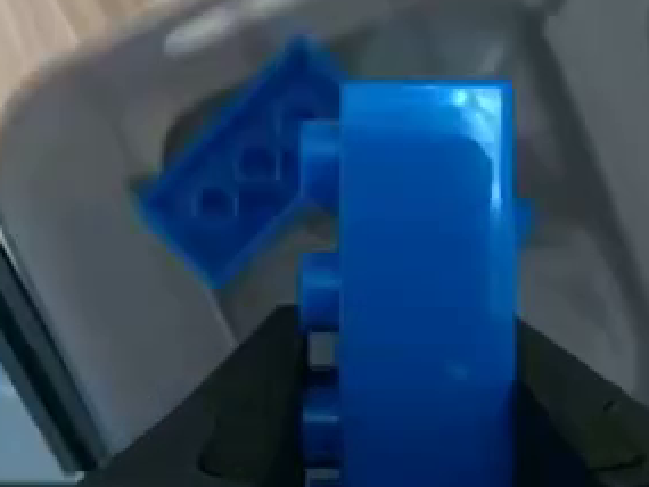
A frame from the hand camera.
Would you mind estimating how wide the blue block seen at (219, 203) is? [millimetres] ~30 millimetres
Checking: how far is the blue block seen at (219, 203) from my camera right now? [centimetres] ~20.1 centimetres
